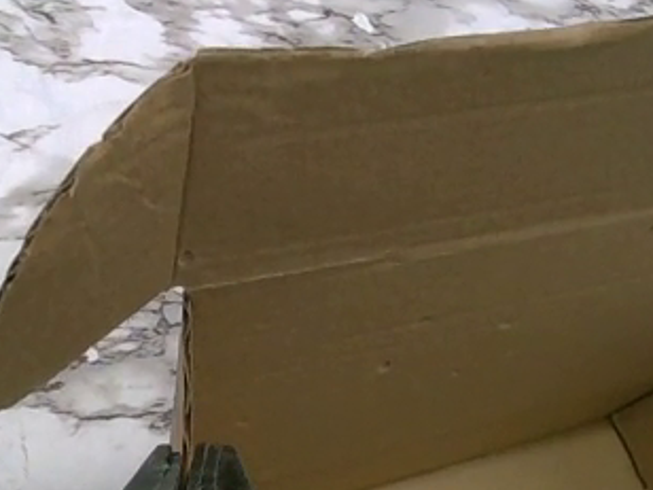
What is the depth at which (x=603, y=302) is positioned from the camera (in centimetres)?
19.8

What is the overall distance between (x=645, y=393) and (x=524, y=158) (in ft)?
0.583

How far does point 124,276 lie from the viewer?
0.121m

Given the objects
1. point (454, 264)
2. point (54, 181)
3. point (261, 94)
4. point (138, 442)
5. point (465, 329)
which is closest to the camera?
point (261, 94)

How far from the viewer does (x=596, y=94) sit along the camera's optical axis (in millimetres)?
131

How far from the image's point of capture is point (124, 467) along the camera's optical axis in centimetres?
25.1

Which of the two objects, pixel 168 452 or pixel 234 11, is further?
pixel 234 11

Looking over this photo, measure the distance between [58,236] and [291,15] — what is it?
287mm

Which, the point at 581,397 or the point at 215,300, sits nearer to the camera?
the point at 215,300

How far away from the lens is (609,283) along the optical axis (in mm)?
189

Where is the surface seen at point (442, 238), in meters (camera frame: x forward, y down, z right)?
(0.146, -0.001, 0.019)

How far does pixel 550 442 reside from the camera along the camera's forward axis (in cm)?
29.3

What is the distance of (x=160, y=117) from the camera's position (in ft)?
0.337

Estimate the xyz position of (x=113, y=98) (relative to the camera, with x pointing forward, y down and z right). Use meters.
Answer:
(0.323, -0.056, -0.082)

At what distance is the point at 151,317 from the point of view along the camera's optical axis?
281mm

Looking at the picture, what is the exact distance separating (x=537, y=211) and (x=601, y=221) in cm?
1.9

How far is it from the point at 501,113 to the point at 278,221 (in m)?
0.035

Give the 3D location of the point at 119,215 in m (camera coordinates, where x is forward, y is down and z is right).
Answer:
(0.112, -0.004, -0.028)

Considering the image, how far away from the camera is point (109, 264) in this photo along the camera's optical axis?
11.7 cm

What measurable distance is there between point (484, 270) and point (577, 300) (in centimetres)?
4.0

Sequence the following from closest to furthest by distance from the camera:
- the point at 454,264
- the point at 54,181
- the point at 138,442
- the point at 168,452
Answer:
the point at 168,452 < the point at 454,264 < the point at 138,442 < the point at 54,181

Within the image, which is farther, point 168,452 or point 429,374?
point 429,374

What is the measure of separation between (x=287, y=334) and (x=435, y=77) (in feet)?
0.191
